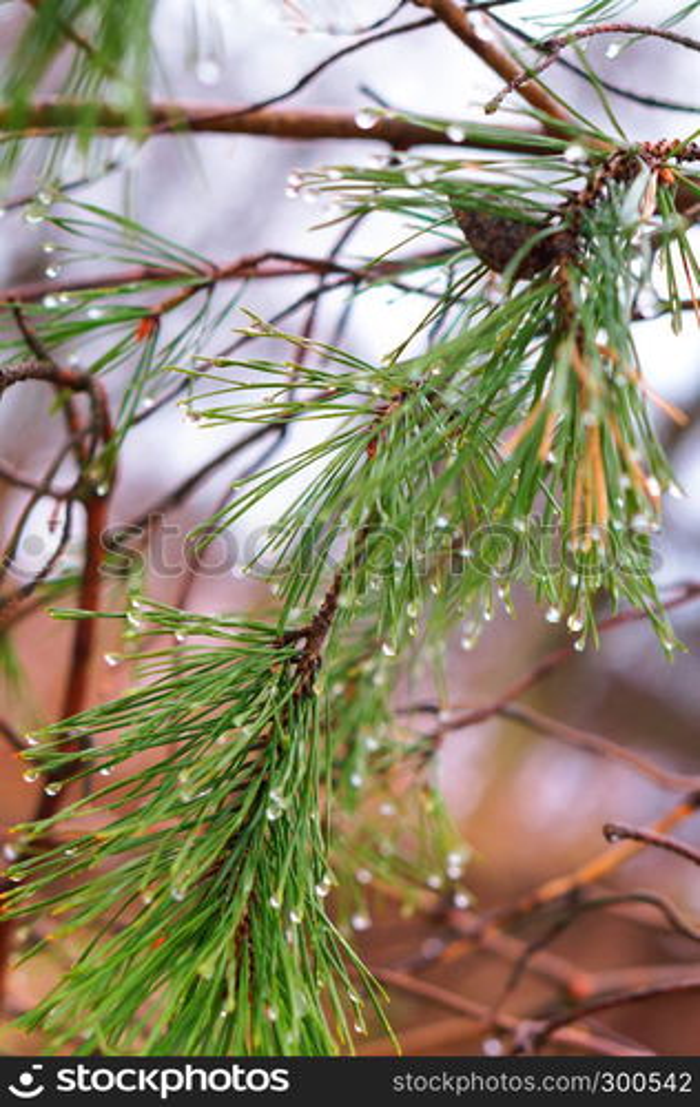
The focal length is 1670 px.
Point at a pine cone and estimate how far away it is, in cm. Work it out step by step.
Position in the image: (510, 242)
Edge pixels: (459, 226), (570, 255)
Apparent span = √((570 - 459)² + (255 - 226)²) = 115 px
Actual span ≈ 4.0 cm
Distance from the camera = focal length × actual span / apparent span = 1670 × 4.0 / 115 = 58.1 cm
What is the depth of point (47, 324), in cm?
75.2
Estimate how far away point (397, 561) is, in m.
0.636
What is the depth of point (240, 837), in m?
0.619
